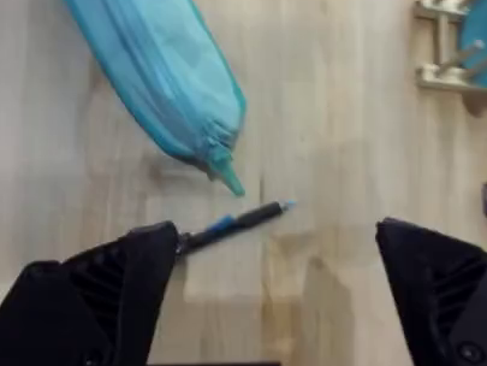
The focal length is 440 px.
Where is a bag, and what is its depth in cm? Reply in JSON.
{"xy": [144, 31], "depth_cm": 26.7}
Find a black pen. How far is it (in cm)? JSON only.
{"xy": [230, 225], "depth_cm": 34.3}
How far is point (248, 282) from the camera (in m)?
0.348
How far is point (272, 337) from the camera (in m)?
0.347
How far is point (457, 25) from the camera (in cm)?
41.5
